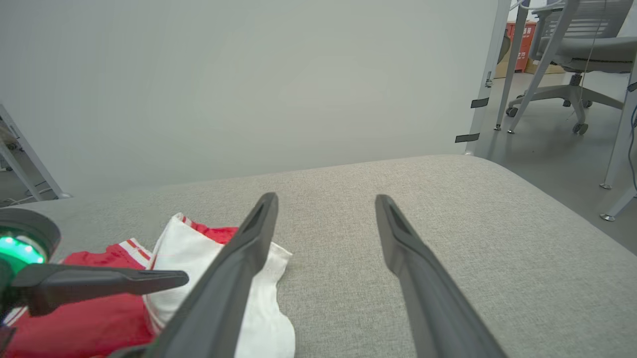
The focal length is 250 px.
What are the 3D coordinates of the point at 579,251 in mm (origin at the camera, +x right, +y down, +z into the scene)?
(257, 72, 225)

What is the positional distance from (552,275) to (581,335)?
5.5 centimetres

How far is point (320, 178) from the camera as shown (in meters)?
0.396

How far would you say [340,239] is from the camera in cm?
26.2

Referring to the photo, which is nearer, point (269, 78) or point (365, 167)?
point (365, 167)

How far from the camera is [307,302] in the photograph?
20.3 cm

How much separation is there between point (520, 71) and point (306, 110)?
2.894m

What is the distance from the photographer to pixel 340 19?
500 mm

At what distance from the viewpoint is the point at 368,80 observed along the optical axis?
1.860 feet

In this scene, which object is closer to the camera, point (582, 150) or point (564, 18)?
point (564, 18)

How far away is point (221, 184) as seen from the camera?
41.1cm

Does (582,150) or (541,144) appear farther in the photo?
(541,144)

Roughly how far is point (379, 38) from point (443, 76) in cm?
18.2

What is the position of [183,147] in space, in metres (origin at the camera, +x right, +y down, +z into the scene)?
(-0.348, -0.082, 0.632)

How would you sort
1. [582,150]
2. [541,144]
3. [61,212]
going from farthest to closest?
[541,144], [582,150], [61,212]

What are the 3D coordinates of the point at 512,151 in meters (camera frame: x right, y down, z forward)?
(0.980, -0.134, 1.192)

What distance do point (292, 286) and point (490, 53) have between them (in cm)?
66.2

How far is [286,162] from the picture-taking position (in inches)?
26.35

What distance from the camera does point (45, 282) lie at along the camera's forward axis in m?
0.123

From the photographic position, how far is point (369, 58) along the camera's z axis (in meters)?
0.543

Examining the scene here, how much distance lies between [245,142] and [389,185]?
0.420m

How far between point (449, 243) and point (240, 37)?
0.538 meters

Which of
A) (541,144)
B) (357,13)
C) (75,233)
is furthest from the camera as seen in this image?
(541,144)
